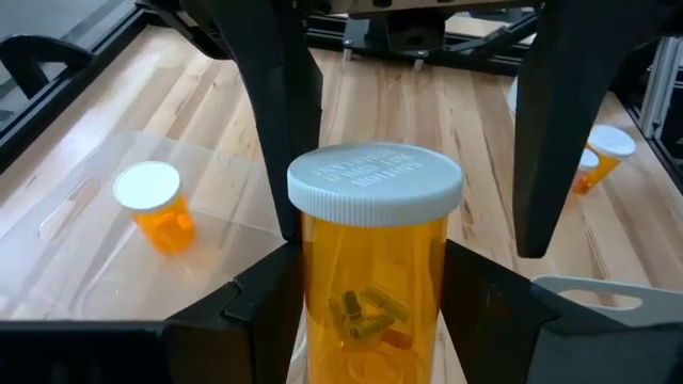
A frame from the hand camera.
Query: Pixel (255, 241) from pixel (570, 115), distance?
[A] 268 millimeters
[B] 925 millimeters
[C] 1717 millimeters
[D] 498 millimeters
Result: [A] 268 millimeters
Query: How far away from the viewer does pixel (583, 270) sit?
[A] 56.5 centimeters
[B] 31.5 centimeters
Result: [B] 31.5 centimeters
